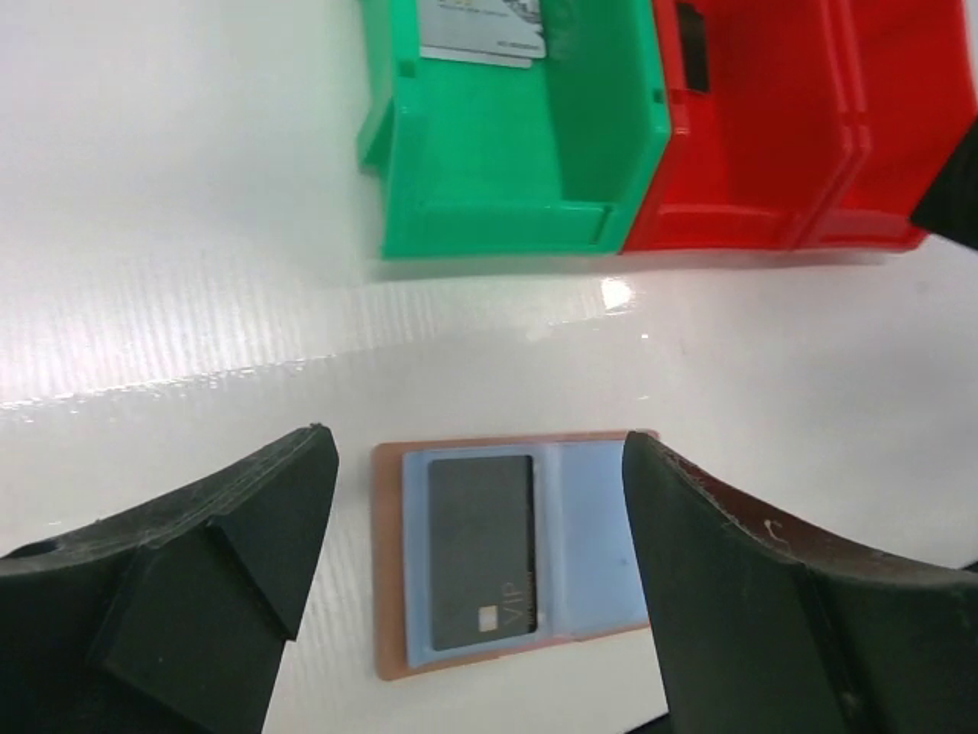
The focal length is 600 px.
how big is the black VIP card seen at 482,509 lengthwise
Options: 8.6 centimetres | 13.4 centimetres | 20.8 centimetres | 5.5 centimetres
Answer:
8.6 centimetres
